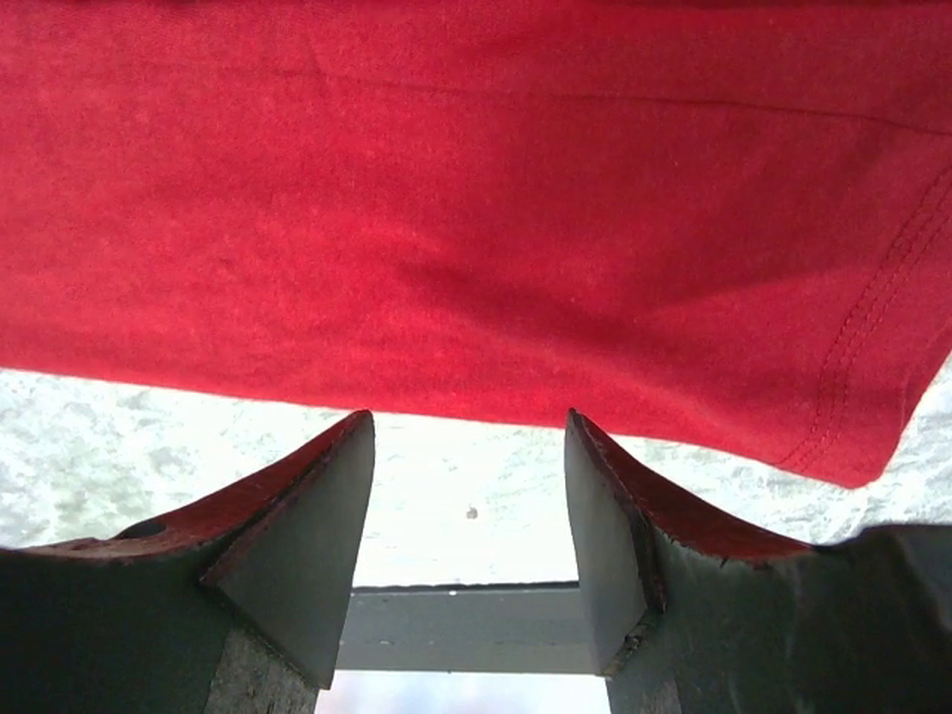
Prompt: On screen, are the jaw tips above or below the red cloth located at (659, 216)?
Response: Below

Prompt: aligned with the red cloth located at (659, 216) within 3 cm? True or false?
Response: False

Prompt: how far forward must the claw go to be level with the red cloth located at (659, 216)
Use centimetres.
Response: 3.9 cm

